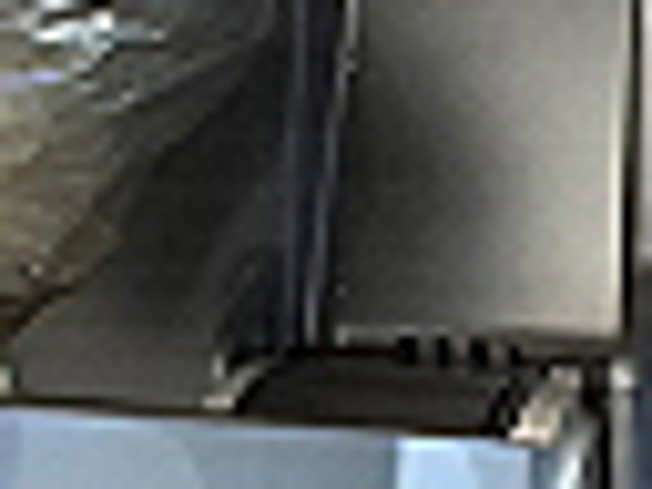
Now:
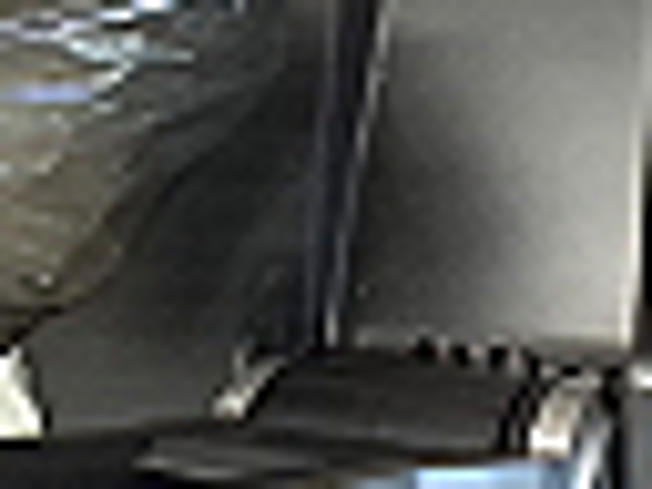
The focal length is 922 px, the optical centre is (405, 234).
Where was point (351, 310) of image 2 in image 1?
[331, 309]
